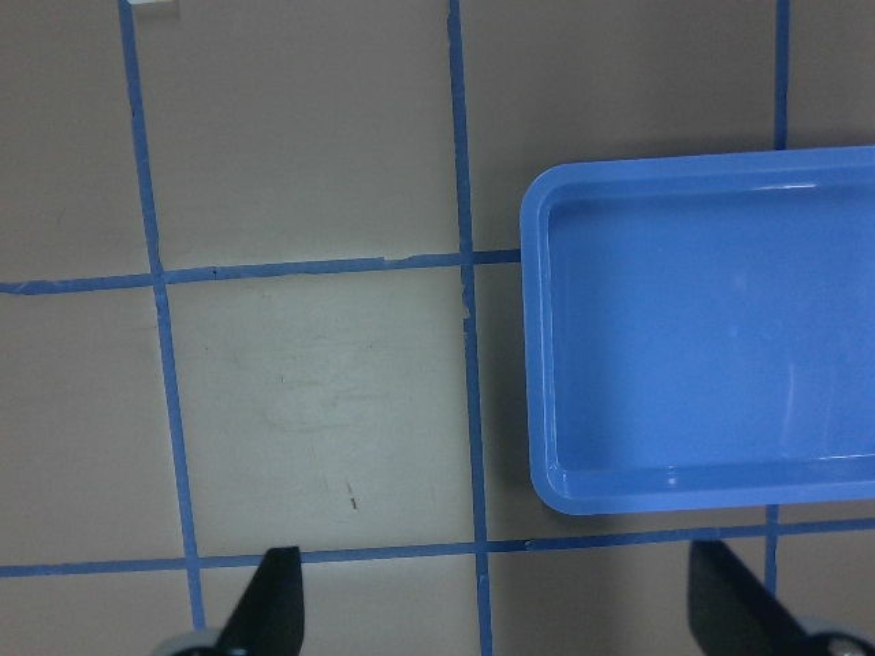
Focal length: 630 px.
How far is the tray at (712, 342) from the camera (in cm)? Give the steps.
True span ≈ 26.5 cm
Opposite edges: (695, 157), (711, 507)
Span in pixels = √((711 - 695)² + (507 - 157)²) = 350 px
Depth = focal length · true span / span in pixels = 630 · 26.5 / 350 = 47.7 cm
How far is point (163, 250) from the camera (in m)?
0.49
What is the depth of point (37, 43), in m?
0.47
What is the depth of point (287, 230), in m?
0.49
